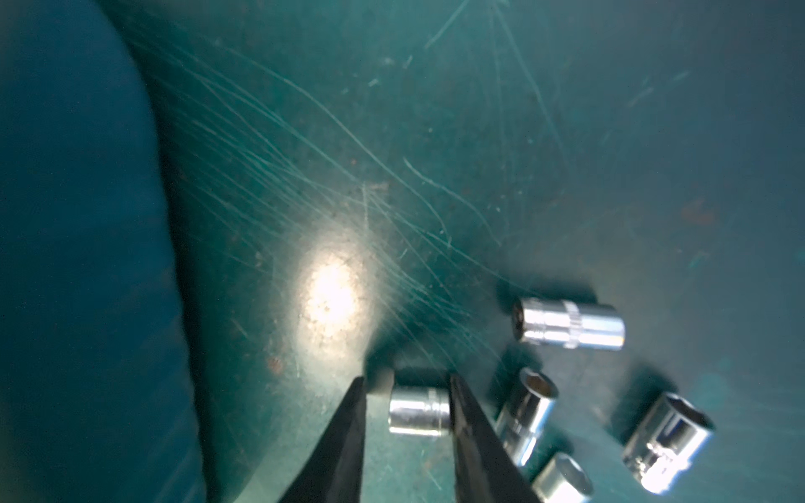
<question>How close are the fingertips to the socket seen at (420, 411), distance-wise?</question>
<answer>About 0.9 cm.</answer>
